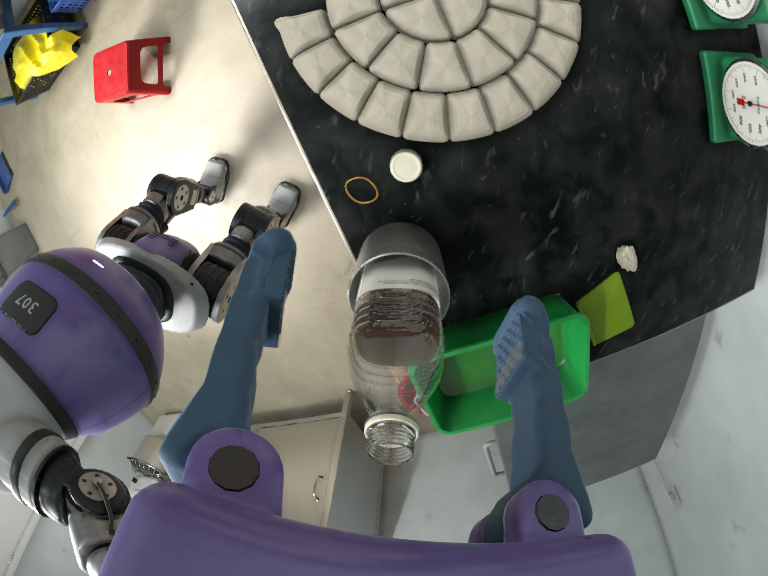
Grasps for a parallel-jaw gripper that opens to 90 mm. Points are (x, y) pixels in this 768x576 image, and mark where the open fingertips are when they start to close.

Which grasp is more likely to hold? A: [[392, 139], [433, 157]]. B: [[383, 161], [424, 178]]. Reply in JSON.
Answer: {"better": "B", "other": "slips"}

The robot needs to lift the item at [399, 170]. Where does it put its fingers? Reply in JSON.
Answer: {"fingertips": [[381, 164], [430, 165]]}

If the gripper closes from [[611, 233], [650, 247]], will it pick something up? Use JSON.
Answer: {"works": false, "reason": "slips"}

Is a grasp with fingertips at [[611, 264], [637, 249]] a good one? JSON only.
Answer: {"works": true}

